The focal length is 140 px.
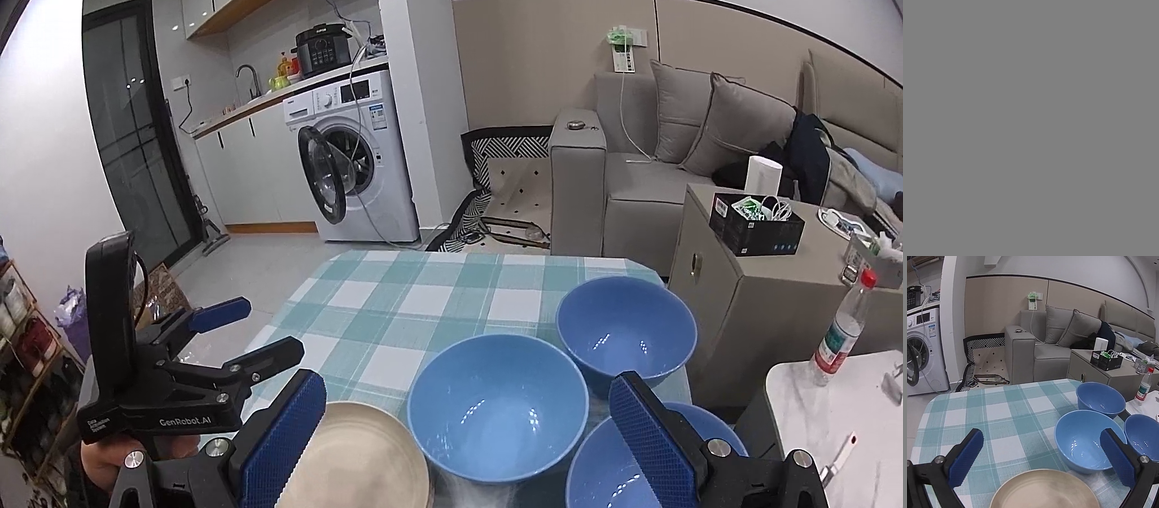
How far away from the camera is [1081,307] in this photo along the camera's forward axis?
1740 mm

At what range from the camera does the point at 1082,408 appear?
1.232 ft

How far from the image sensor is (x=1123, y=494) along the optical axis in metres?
0.187

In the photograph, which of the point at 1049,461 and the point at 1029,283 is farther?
the point at 1029,283

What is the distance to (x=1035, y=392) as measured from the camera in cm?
54.7

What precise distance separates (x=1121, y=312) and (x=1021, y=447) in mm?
2472

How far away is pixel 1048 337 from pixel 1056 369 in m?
0.532

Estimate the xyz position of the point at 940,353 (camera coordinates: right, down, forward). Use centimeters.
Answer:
(-86.7, -27.5, 107.9)

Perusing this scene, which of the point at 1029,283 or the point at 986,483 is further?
the point at 1029,283

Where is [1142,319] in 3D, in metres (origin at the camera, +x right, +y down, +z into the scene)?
(2.184, -1.311, 1.963)

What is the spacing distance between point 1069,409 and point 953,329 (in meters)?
1.191

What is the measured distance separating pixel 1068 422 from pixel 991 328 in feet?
5.353

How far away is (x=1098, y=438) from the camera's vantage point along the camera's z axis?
1.018 feet

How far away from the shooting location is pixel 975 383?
1405mm

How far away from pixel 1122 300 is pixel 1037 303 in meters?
1.625

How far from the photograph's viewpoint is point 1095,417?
0.320m

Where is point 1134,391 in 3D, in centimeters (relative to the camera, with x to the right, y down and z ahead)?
(66.3, 5.6, 73.8)

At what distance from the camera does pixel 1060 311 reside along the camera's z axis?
1437 millimetres

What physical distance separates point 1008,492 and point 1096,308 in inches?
91.29

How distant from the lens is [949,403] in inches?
17.65

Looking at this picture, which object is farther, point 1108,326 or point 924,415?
point 1108,326

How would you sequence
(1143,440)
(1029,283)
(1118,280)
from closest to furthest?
(1143,440)
(1029,283)
(1118,280)

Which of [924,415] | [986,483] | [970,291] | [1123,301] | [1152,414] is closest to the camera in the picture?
[986,483]
